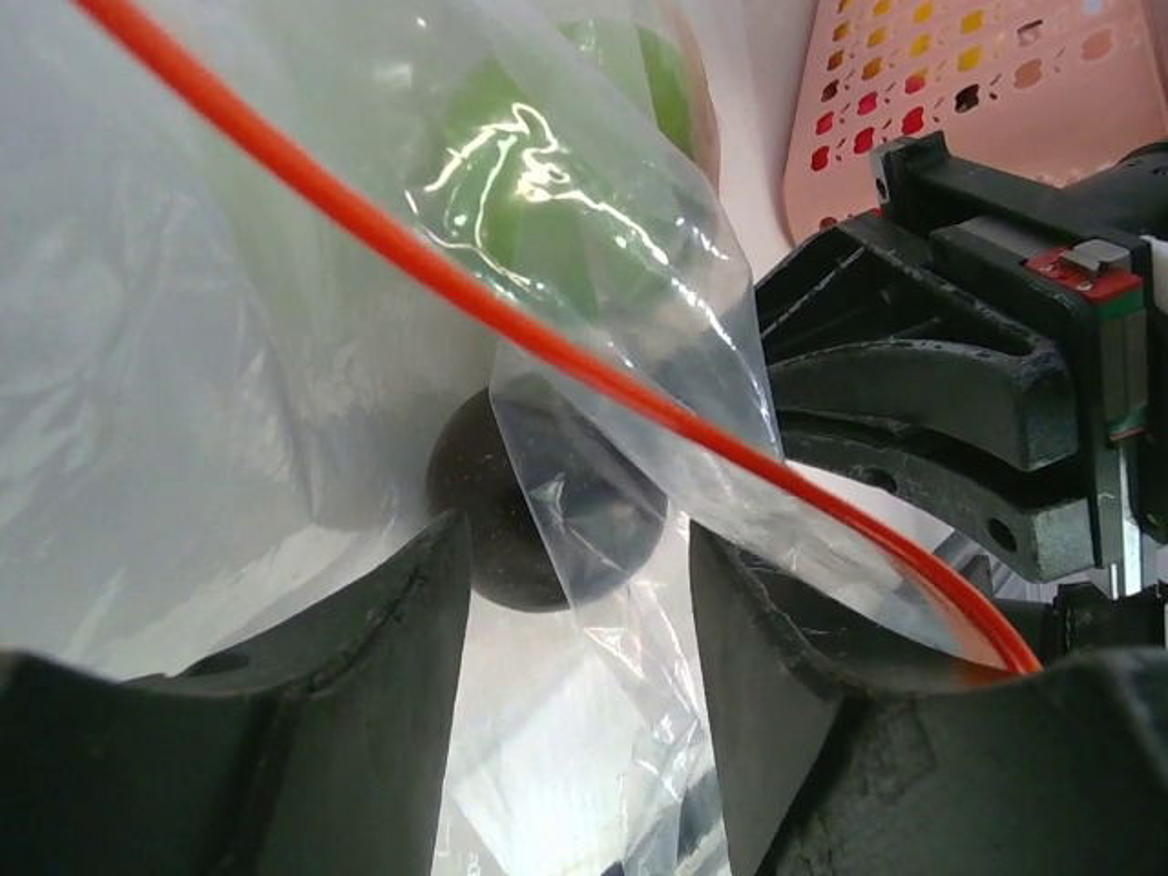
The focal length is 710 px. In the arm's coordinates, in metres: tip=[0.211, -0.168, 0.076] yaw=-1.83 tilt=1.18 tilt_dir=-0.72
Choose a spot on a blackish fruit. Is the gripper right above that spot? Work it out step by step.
Blackish fruit: pixel (530, 511)
Where the gripper would land: (488, 526)
Error right in the picture ≈ 0.007 m
Error up in the picture ≈ 0.004 m
Picture right, in the arm's axes = (cos(yaw), sin(yaw)) = (cos(-1.83), sin(-1.83)) = (-0.256, -0.967)
Picture up, in the arm's axes = (-sin(yaw), cos(yaw)) = (0.967, -0.256)
Move = error right × picture right + error up × picture up = 0.007 × (-0.256, -0.967) + 0.004 × (0.967, -0.256) = (0.002, -0.008) m
New position = tip + move = (0.211, -0.168) + (0.002, -0.008) = (0.213, -0.176) m
Length of the move = √(0.002² + (-0.008)²) = 0.008 m
Lined up (within 0.02 m)? 0.008 < 0.02, so yes
